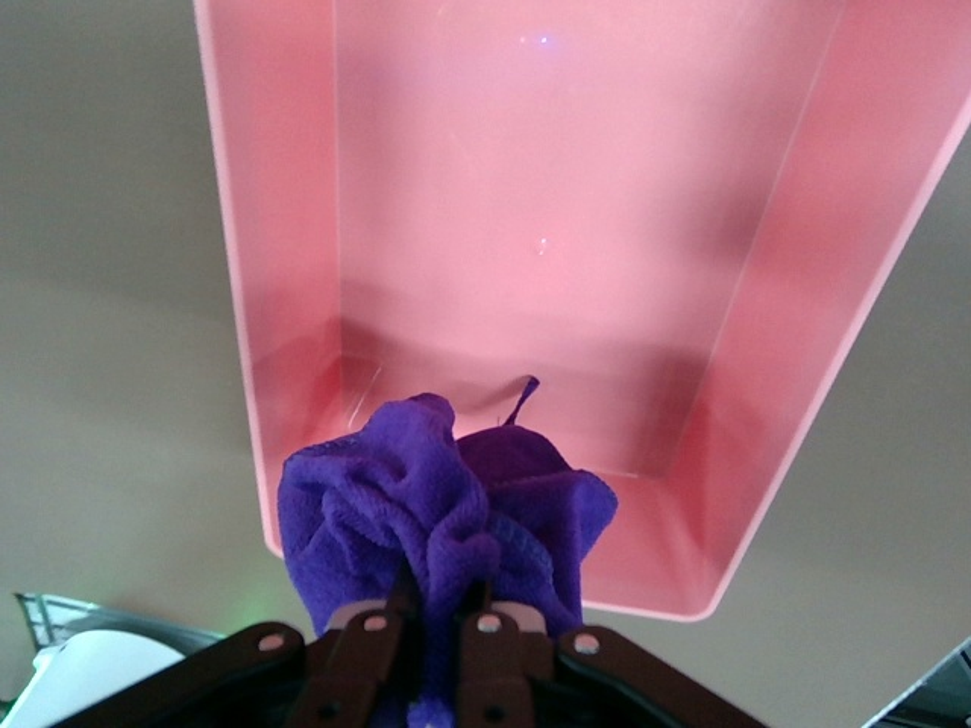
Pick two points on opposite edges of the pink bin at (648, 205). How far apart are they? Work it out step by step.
Real span ≈ 24.5 cm
Edge pixels: (235, 310), (868, 310)
Span in the image = 868 - 235 = 633 px
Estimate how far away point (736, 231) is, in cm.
30.3
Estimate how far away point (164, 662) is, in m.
0.54
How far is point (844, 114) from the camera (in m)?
0.24
